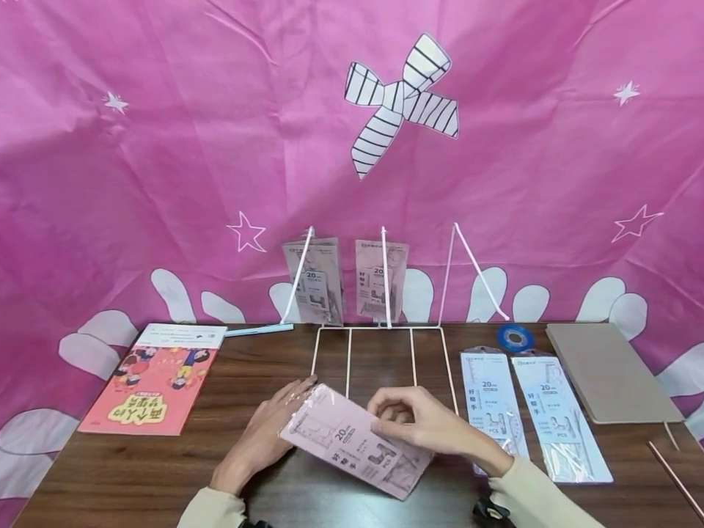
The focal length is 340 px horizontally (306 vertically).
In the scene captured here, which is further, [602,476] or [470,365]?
[470,365]

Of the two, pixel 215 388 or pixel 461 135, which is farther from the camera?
pixel 215 388

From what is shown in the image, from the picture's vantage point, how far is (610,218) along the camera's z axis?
19.79 inches

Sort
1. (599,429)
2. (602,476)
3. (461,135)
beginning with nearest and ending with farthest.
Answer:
(461,135)
(602,476)
(599,429)

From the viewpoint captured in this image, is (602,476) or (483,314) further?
(483,314)

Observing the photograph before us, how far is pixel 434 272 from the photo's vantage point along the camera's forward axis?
24.28 inches

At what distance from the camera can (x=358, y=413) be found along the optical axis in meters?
0.440

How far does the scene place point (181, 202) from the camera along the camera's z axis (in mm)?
516

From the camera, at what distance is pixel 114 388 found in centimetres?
61.0

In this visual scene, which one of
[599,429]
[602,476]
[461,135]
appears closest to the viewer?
[461,135]

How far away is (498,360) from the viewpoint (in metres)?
0.612

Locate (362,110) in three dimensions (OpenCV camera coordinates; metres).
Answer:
(0.012, -0.192, 0.381)

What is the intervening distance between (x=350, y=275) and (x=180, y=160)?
32.0cm

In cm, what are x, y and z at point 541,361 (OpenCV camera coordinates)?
(35.5, 20.3, 61.4)

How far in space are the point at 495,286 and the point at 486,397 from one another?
221 mm

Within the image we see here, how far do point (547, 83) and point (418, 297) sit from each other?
42.9cm

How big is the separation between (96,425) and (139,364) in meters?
0.119

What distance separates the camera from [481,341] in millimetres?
656

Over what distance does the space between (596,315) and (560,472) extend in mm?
350

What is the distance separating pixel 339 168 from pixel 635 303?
1.986 ft

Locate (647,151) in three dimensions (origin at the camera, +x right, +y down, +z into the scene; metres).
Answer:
(0.392, -0.165, 0.428)

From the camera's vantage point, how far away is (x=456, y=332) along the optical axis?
684 mm

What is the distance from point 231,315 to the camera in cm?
74.5
